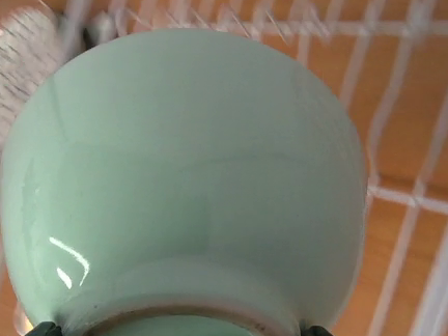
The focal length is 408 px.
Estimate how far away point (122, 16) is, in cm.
47.2
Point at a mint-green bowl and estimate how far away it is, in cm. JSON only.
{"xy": [184, 192], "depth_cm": 8.6}
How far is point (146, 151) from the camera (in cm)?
8.9
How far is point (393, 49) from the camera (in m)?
0.28
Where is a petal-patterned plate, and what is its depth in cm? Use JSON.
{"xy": [14, 68], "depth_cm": 50.7}
